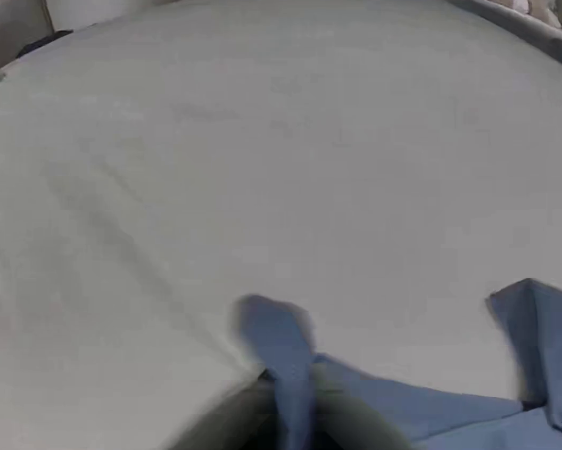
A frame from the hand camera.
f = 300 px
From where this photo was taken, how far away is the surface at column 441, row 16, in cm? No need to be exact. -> Roughly 60 cm
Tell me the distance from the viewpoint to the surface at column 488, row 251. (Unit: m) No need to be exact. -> Roughly 0.15 m
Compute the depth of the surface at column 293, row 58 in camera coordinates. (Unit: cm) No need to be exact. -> Roughly 32 cm
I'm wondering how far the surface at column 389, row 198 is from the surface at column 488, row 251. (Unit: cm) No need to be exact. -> Roughly 7 cm
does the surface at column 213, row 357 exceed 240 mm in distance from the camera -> No
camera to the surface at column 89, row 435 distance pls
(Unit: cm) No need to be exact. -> Roughly 10 cm
